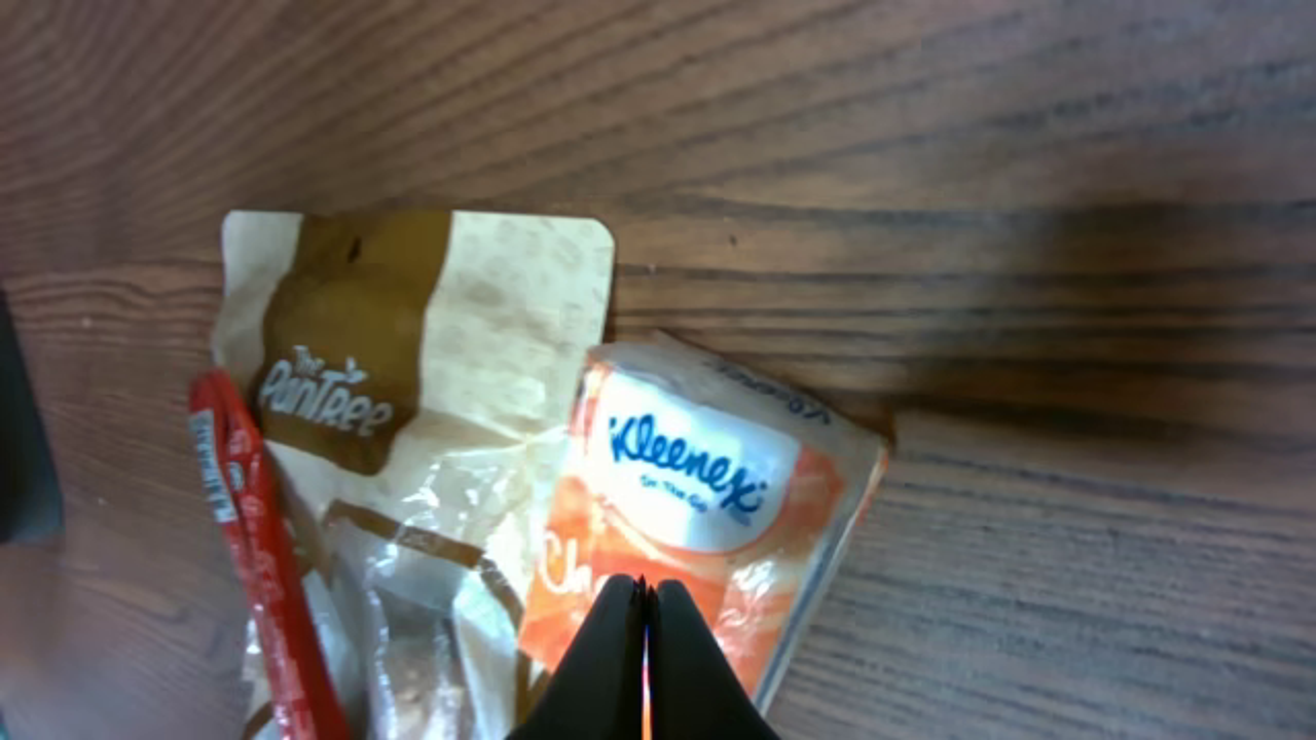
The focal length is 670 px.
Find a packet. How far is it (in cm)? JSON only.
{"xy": [720, 479], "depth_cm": 10.6}
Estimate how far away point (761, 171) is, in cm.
12.0
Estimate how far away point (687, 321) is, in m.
0.14
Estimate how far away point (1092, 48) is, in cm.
9.2
